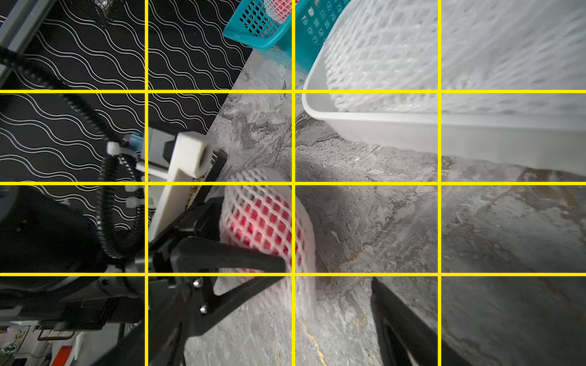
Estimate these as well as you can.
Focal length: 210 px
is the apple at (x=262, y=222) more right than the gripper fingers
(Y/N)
N
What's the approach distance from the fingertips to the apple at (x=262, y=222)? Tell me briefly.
Looking down the gripper's axis, the fingertips are behind the apple at (x=262, y=222) by 7 cm.
